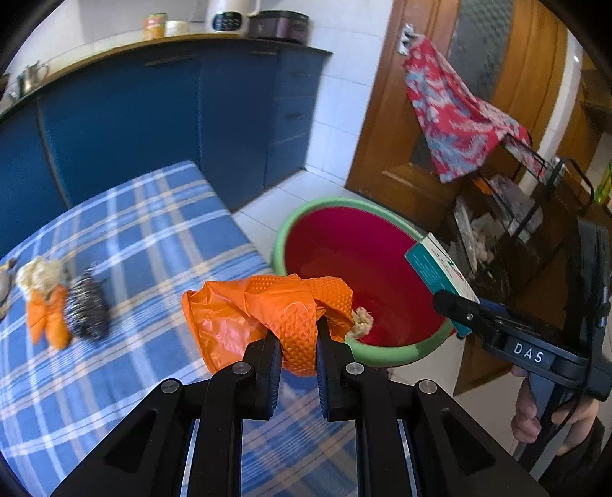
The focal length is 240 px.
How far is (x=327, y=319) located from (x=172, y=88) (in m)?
0.710

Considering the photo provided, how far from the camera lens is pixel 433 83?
2.061 feet

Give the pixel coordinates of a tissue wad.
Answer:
[38,273]

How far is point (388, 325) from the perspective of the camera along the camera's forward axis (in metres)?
0.421

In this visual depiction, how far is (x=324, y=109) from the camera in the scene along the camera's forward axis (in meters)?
1.114

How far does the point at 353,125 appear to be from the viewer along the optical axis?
109.8 centimetres

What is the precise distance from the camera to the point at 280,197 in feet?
4.005

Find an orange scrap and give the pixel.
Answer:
(48, 317)

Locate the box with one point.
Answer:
(432,264)

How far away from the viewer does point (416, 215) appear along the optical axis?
1.199m

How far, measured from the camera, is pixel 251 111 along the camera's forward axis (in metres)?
0.775

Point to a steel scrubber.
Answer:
(88,305)

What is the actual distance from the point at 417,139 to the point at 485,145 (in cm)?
47.1

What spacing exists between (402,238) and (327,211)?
131 millimetres

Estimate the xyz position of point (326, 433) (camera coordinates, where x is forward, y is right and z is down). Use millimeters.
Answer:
(136, 18, 124)

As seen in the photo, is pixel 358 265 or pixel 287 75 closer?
pixel 358 265

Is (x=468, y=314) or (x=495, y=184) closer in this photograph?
(x=468, y=314)

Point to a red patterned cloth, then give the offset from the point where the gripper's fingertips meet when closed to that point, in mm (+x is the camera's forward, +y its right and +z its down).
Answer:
[451,114], offset (492, 567, -586)

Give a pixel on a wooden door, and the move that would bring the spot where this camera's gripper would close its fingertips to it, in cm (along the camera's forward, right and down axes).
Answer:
[386, 134], offset (87.9, 43.2, -67.1)

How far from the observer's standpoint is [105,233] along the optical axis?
0.723 ft

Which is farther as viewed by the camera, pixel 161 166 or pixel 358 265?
pixel 161 166

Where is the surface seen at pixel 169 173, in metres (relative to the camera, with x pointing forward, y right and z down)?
(0.318, -0.210, -0.140)

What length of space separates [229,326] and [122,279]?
15.6 centimetres
